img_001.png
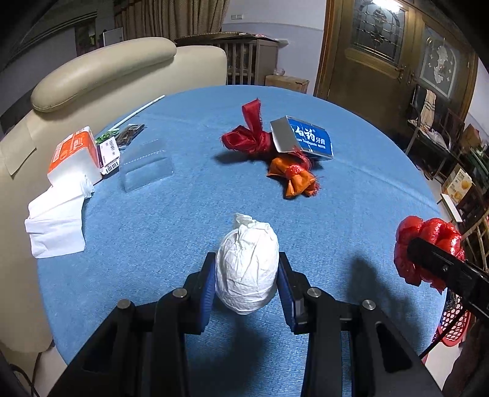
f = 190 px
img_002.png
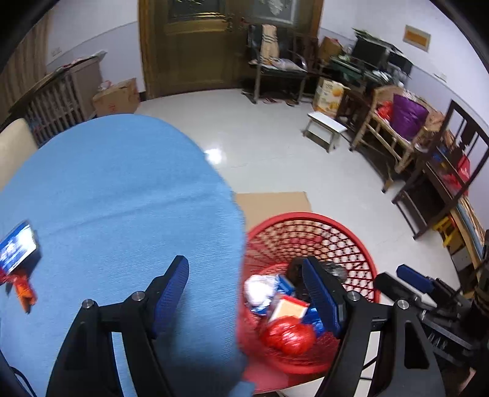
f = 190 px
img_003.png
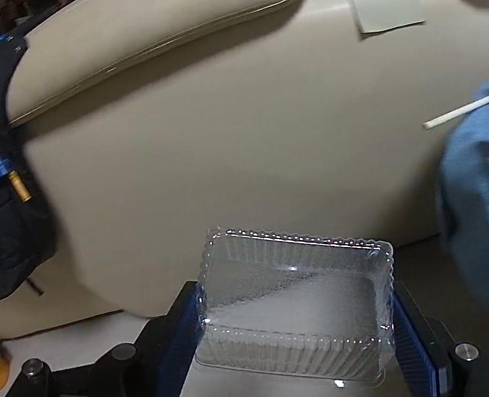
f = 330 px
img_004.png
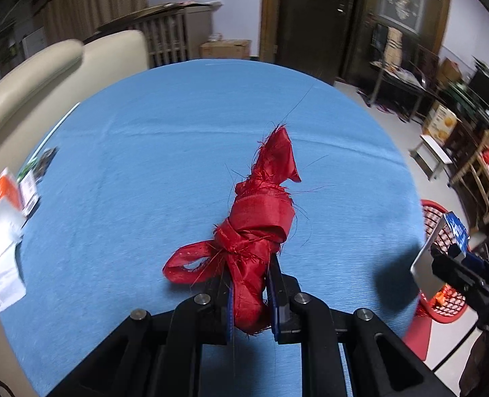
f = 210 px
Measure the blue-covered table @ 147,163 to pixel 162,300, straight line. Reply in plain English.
distance from the blue-covered table @ 147,163 to pixel 162,300 is roughly 7.1 inches

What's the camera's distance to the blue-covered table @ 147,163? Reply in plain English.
From the viewpoint of this photo, the blue-covered table @ 147,163 is 10.2 inches away.

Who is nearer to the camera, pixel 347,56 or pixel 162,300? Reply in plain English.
Weighing pixel 347,56 against pixel 162,300 for camera distance, the nearer is pixel 162,300.

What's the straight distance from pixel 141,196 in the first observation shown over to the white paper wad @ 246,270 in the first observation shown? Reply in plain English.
The vector from pixel 141,196 in the first observation shown to the white paper wad @ 246,270 in the first observation shown has a length of 7.9 inches.

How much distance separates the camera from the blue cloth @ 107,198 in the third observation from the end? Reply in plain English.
The distance from the camera to the blue cloth @ 107,198 in the third observation from the end is 8.9 inches.

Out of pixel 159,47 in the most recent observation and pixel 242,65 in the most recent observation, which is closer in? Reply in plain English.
Between pixel 159,47 in the most recent observation and pixel 242,65 in the most recent observation, the lens is nearest to pixel 242,65 in the most recent observation.

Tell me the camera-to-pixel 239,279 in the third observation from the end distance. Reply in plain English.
Pixel 239,279 in the third observation from the end sits 7.4 inches from the camera.

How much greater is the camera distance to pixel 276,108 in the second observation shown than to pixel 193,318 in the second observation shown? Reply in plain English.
Relative to pixel 193,318 in the second observation shown, pixel 276,108 in the second observation shown is further back by 65.5 inches.

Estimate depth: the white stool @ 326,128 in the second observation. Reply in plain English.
The white stool @ 326,128 in the second observation is at a depth of 50.9 inches.

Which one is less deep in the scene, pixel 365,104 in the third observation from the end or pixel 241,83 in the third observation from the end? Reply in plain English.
Looking at pixel 365,104 in the third observation from the end and pixel 241,83 in the third observation from the end, the camera sits closer to pixel 365,104 in the third observation from the end.

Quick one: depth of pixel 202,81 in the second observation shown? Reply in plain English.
Measured from the camera, pixel 202,81 in the second observation shown is 77.4 inches away.

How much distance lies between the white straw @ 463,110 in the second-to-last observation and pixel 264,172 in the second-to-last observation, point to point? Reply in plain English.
Taking depth into account, the white straw @ 463,110 in the second-to-last observation and pixel 264,172 in the second-to-last observation are 11.9 inches apart.

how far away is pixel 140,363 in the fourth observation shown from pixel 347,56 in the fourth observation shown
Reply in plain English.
The distance from pixel 347,56 in the fourth observation shown to pixel 140,363 in the fourth observation shown is 111.3 inches.

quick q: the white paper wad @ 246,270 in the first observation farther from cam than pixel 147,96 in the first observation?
no

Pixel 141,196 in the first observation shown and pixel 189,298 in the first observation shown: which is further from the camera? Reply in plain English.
Comparing how far pixel 141,196 in the first observation shown and pixel 189,298 in the first observation shown are from the camera, the farther is pixel 141,196 in the first observation shown.

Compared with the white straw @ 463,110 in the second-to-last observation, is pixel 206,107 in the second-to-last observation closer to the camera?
no

